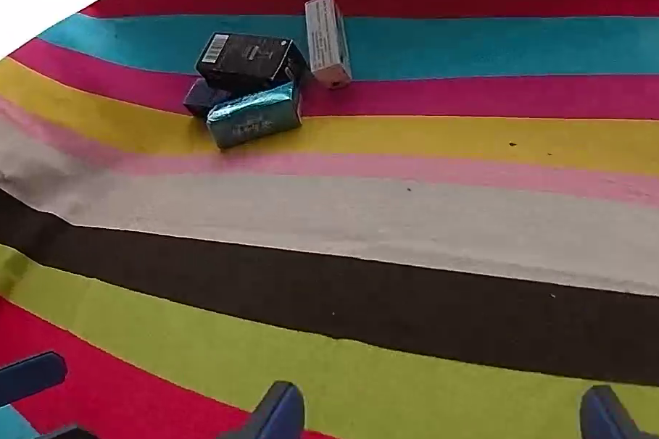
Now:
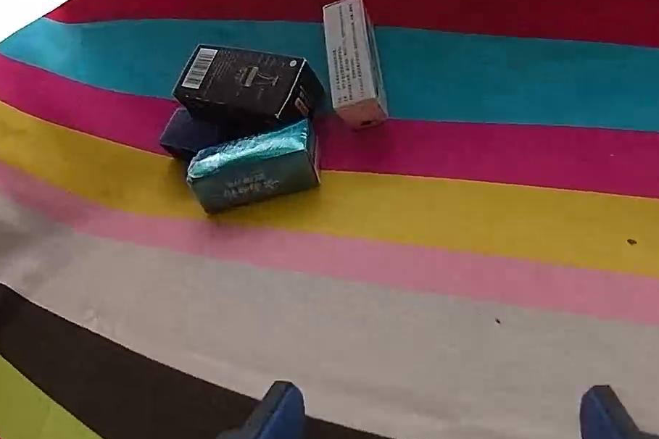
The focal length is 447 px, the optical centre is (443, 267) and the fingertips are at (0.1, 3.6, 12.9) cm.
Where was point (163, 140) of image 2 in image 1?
[186, 101]
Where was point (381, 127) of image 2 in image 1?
[347, 87]
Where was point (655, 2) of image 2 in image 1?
out of view
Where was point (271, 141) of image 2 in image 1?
[267, 95]
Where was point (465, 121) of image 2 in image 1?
[407, 79]
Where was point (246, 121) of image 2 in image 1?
[249, 84]
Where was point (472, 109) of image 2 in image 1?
[414, 69]
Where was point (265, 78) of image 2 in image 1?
[263, 54]
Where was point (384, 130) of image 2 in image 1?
[349, 89]
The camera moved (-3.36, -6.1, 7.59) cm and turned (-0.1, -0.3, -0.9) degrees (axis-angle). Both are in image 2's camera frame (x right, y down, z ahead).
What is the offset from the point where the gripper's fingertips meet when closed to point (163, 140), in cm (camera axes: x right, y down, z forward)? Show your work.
Same point in image 1: (186, 101)
Lens distortion: too large to triangulate
Depth ≈ 23.2 cm
Right of the camera ≈ -17.5 cm
Down from the camera ≈ -8.0 cm
From the fingertips = (right, down, depth) - fingertips = (-17.5, -8.0, 23.2) - (0.1, 3.6, 12.9) = (-17.6, -11.6, 10.3) cm
Between the fingers? no
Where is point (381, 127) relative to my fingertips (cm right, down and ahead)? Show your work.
Same point in image 1: (347, 87)
Lens distortion: too large to triangulate
Depth ≈ 24.2 cm
Right of the camera ≈ -3.5 cm
Down from the camera ≈ -7.9 cm
From the fingertips = (right, down, depth) - fingertips = (-3.5, -7.9, 24.2) - (0.1, 3.6, 12.9) = (-3.6, -11.5, 11.3) cm
Between the fingers? no
